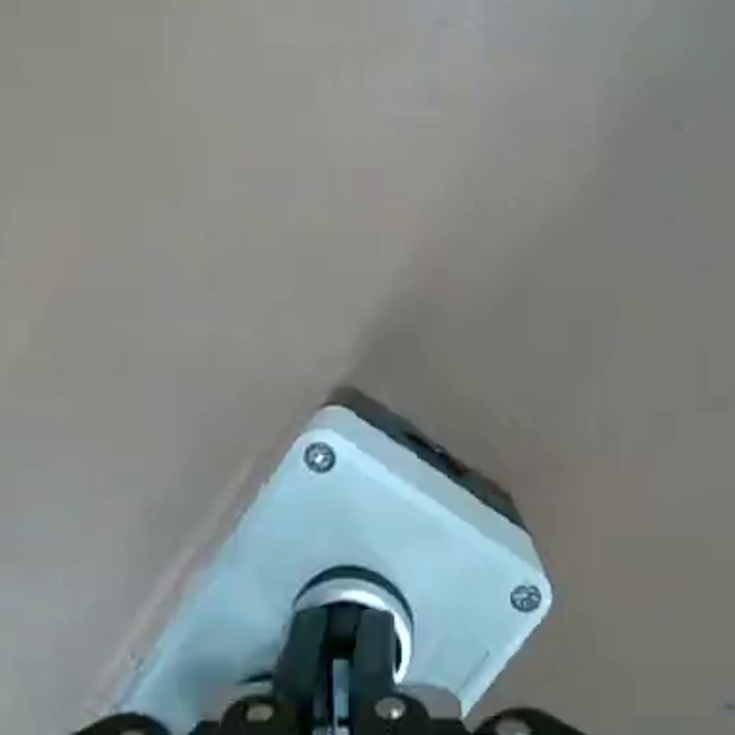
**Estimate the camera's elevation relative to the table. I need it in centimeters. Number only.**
22.5

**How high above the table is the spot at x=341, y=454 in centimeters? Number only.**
6.7

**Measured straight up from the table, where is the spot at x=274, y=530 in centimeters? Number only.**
6.8

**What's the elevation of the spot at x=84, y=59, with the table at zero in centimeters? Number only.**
0.0

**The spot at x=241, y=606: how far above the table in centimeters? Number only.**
6.9

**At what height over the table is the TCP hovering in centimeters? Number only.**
8.0

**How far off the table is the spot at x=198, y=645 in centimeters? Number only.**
6.9

